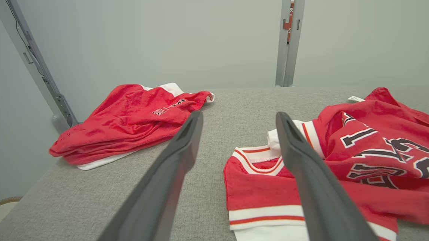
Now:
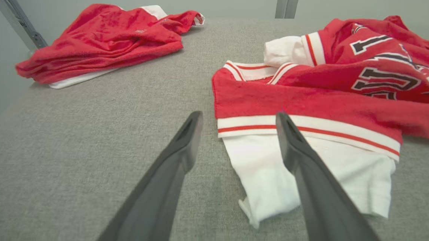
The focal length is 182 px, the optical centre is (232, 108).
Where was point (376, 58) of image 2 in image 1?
[363, 155]
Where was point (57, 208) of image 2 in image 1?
out of view
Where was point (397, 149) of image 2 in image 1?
[393, 239]
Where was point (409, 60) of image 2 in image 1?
[393, 152]
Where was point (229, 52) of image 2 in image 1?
[237, 130]
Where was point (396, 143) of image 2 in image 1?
[391, 233]
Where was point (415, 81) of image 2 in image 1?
[401, 171]
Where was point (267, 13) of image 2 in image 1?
[268, 75]
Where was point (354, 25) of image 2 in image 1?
[343, 114]
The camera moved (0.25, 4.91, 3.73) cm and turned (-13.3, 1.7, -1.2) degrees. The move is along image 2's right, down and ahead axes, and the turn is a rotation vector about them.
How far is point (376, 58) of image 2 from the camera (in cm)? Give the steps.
Same point in image 1: (363, 155)
Lens distortion: small
Corrected for the turn = (363, 155) rotated by (13.3, -1.7, 1.2) degrees = (350, 114)
Parallax in y = 114 − 58 = 56 px
Pixels from centre = 114 − 108 = 6 px
Depth = (focal length × move down − pixels from centre × move ahead) ÷ parallax = (182 × 4.91 − 6 × 3.73) ÷ 56 = (893.62 − 22.38) ÷ 56 = 871.24 ÷ 56 = 15.6 cm
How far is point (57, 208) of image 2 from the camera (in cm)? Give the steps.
Same point in image 1: out of view, so can't triangulate
Depth ≈ 13.2 cm
